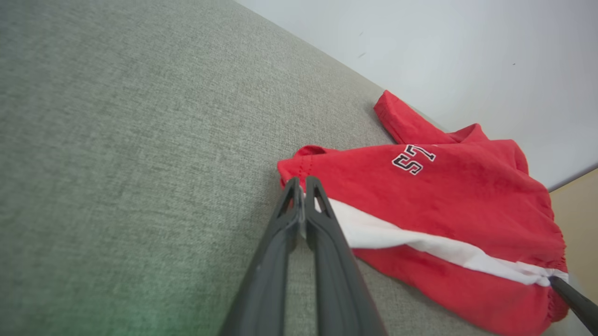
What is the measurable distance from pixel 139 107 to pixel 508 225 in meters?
0.268

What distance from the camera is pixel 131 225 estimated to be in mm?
84

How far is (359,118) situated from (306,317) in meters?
0.182

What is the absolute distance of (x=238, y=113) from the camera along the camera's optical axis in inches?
5.63

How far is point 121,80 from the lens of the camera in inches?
4.43

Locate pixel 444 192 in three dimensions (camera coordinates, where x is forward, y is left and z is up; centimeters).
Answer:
(16.7, -11.0, -2.3)

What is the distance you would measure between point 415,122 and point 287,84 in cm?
13.6

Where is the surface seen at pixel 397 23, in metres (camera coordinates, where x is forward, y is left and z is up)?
(0.488, -0.224, 0.303)

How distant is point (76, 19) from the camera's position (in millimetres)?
119

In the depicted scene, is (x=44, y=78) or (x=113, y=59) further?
(x=113, y=59)

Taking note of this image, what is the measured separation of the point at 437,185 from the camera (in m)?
0.165

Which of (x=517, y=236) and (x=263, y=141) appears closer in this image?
(x=263, y=141)

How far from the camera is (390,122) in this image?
0.230 m

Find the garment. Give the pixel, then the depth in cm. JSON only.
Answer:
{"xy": [444, 195], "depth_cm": 16.6}

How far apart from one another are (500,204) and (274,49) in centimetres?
24.8

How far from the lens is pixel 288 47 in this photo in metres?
0.251

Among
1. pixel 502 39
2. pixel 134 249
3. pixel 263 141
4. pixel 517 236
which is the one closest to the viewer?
pixel 134 249

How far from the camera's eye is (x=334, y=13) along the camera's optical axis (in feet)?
1.522
